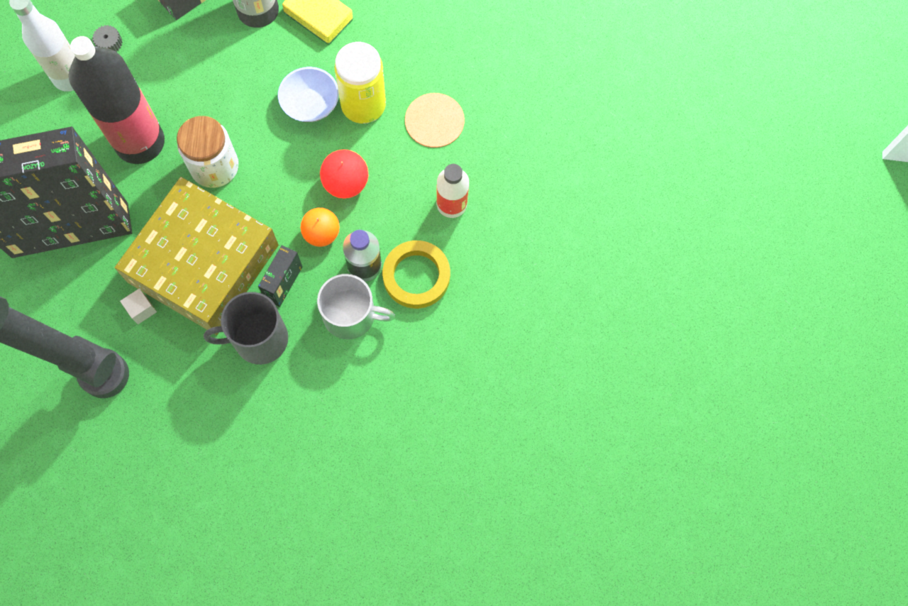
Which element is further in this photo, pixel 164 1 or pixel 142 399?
pixel 164 1

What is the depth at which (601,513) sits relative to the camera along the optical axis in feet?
5.333

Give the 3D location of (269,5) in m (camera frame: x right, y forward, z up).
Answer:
(-0.324, 1.825, 0.524)

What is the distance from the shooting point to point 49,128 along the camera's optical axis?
70.89 inches

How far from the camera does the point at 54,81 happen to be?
1792 mm

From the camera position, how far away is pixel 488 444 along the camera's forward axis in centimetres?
165.4

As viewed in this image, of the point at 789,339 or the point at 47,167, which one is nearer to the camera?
the point at 47,167

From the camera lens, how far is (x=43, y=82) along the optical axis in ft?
5.991

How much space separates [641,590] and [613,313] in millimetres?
442

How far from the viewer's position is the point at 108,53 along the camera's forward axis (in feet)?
5.088

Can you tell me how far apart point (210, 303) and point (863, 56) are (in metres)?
1.233

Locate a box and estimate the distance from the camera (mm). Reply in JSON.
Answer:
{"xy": [55, 194], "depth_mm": 1551}

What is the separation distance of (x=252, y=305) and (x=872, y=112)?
1135mm

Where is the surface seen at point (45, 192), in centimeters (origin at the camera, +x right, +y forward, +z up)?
(-60.6, 153.7, 16.4)

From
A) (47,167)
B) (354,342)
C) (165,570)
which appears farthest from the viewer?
(354,342)

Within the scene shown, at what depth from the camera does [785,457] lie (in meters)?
1.657

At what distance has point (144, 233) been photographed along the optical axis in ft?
5.462

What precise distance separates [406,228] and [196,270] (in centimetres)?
35.5
